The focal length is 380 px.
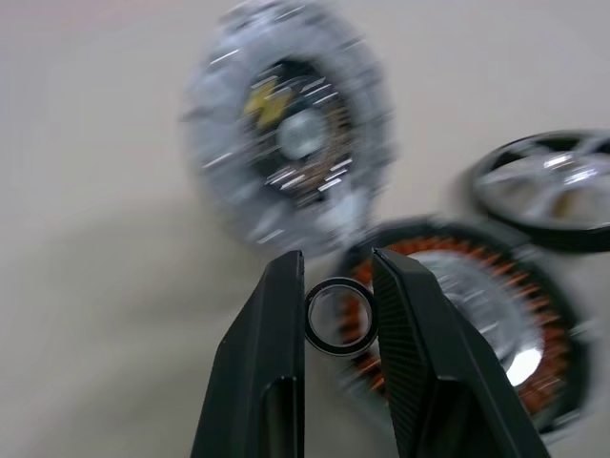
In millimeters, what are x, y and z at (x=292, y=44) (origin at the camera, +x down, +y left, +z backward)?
(-65, 5, -128)

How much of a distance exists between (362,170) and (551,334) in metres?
0.094

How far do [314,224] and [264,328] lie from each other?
82 mm

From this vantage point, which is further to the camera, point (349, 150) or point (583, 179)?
point (583, 179)

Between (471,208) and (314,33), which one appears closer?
(314,33)

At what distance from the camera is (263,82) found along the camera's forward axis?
0.129 metres

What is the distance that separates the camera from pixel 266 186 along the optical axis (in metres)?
0.133

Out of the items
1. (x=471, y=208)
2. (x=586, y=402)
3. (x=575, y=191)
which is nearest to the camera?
(x=586, y=402)

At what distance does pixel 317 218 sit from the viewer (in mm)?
146

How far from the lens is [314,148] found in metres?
0.148

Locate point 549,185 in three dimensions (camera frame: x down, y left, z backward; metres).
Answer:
(-0.023, -0.123, -0.186)

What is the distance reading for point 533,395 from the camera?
0.119m

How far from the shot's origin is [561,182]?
18.5cm

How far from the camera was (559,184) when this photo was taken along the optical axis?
0.185m

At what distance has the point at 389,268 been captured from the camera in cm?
8.4

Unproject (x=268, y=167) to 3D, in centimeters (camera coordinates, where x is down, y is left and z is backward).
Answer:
(-2.3, 1.3, -13.4)

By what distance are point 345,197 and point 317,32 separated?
0.205ft

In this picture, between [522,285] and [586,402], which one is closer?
[586,402]

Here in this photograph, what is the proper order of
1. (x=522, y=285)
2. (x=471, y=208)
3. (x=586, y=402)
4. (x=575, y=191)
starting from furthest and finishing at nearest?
(x=471, y=208) > (x=575, y=191) > (x=522, y=285) > (x=586, y=402)

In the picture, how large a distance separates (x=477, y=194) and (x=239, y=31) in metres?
0.153

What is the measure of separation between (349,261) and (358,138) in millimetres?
52

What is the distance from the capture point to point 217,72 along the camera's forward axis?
119 millimetres

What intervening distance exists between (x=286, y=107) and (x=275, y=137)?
1.2 centimetres
